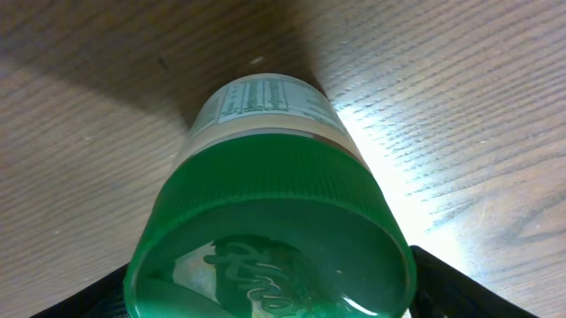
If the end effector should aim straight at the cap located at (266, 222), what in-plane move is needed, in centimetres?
left by 0.3 centimetres; up by 3.5 centimetres
